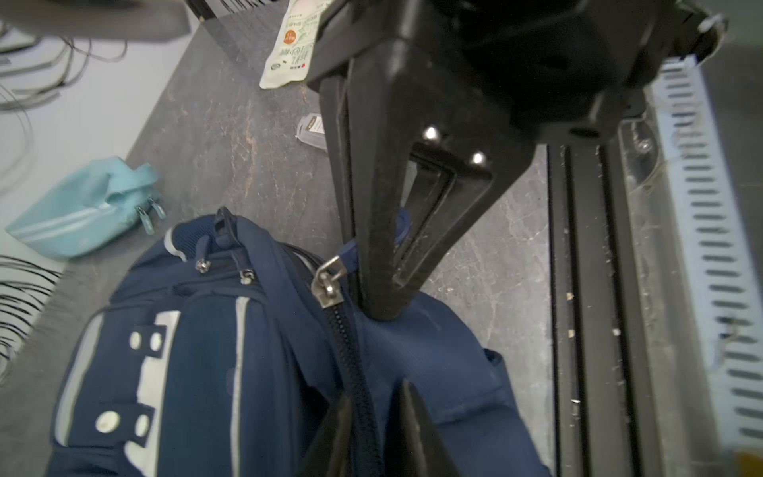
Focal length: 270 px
Question: For a 3.5 centimeters opening, is the metal slider at pixel [324, 285] narrow enough? Return a boolean.
Answer: true

Question: Estimate the distance from the camera to the light blue pouch. Answer in centimetres. A rough figure will do. Digits only.
Answer: 38

